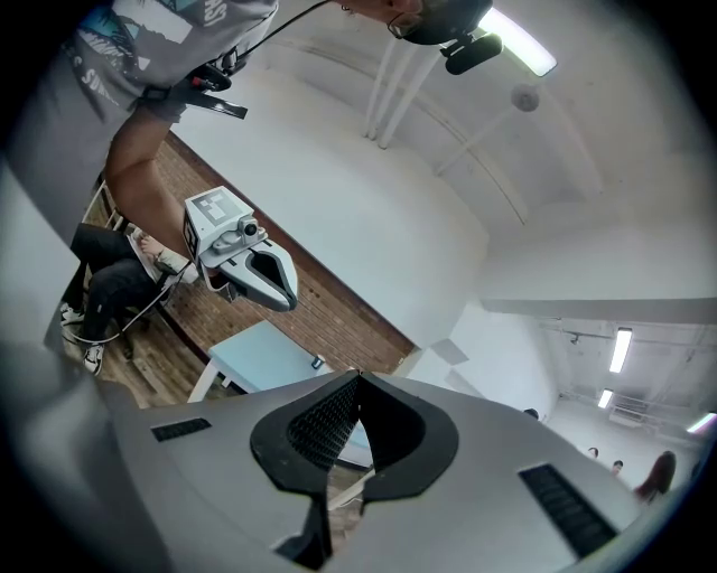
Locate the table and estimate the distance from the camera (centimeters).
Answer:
(259, 359), 74.9 centimeters

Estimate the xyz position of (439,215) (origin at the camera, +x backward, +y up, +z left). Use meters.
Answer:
(-1.579, 0.765, -0.822)

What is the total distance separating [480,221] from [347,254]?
1.671 metres

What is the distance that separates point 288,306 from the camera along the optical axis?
19.0cm

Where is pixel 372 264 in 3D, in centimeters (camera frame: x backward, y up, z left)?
(-139.6, 20.4, -10.2)

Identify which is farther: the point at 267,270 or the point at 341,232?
the point at 341,232

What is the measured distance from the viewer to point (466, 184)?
1471 millimetres

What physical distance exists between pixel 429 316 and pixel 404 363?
1.709 ft

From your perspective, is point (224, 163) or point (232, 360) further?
point (224, 163)

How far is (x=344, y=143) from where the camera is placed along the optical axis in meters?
1.368

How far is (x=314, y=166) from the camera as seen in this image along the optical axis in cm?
130.0

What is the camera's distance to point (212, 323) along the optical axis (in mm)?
1176

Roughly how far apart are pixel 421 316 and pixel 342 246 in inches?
36.84

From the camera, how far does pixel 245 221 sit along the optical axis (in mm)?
184

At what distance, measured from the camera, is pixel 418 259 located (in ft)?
4.914

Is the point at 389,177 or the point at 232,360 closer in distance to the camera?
the point at 232,360

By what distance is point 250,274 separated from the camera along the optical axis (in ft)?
0.590

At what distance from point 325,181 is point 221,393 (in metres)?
2.010
